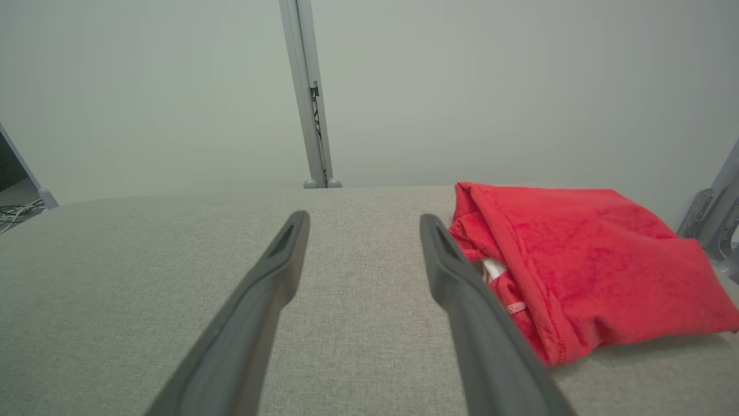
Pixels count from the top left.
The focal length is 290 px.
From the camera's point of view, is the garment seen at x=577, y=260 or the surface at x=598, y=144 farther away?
I think the surface at x=598, y=144.
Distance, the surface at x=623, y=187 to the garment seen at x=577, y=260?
It's about 69.8 cm.
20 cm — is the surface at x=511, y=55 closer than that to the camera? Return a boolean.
False
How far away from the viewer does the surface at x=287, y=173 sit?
I'd estimate 80.4 cm.
